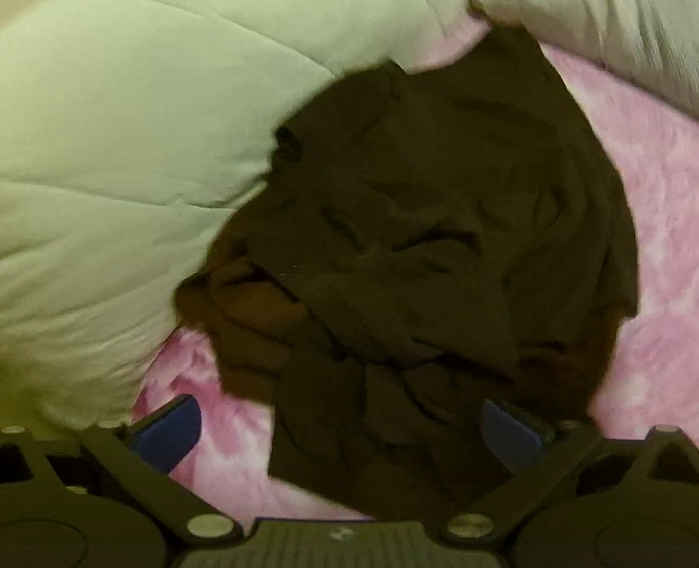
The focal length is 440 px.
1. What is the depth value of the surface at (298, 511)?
23.7 centimeters
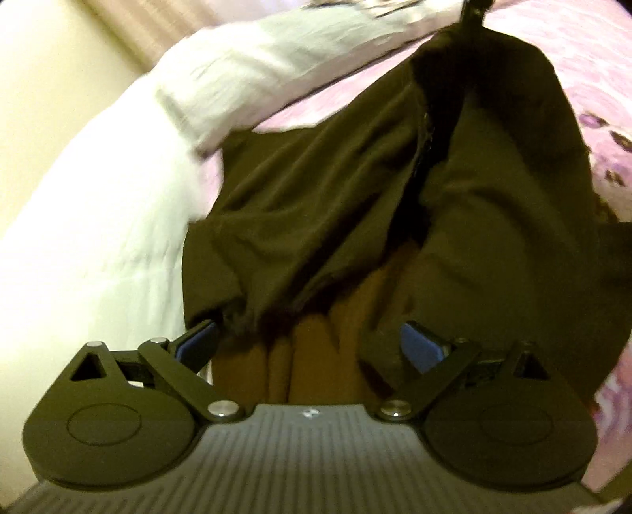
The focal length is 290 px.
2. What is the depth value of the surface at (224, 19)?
117.5 centimeters
